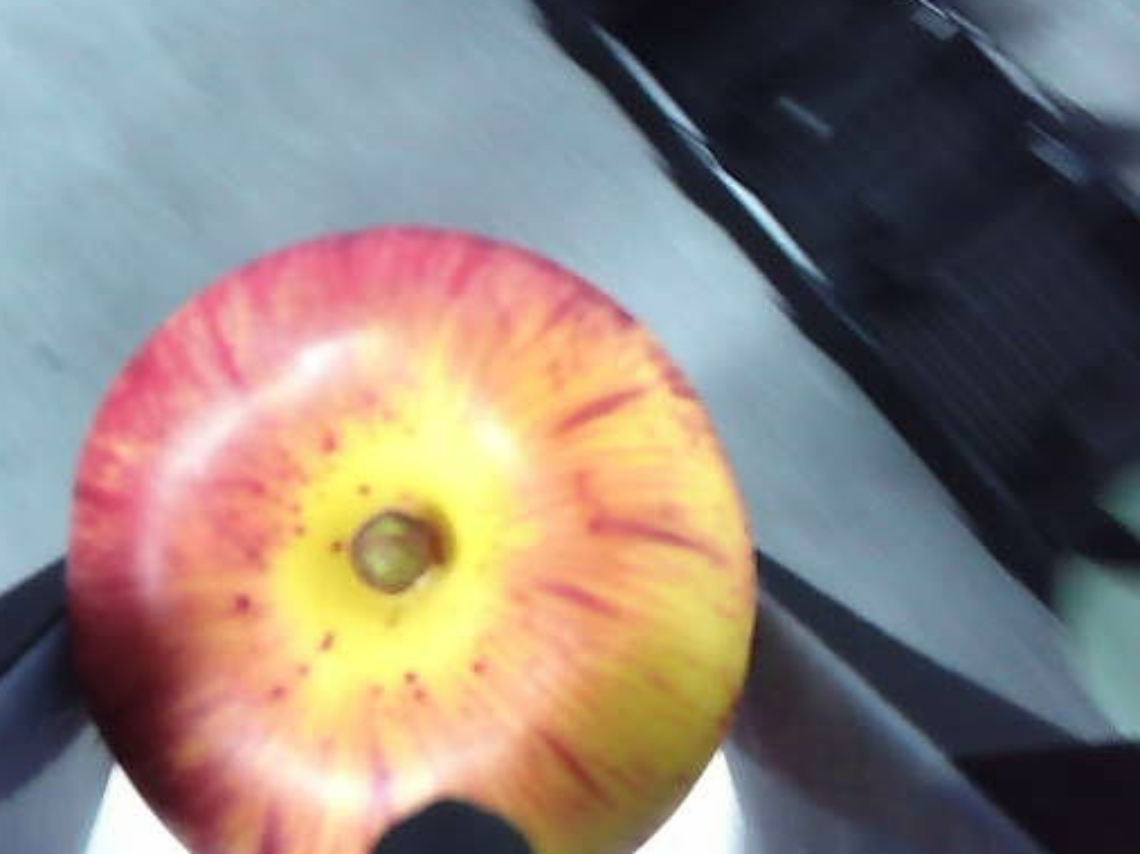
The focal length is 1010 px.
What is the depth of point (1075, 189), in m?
0.338
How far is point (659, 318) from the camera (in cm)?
34.8
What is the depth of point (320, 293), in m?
0.098
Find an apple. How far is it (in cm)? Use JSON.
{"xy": [412, 551], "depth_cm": 9.0}
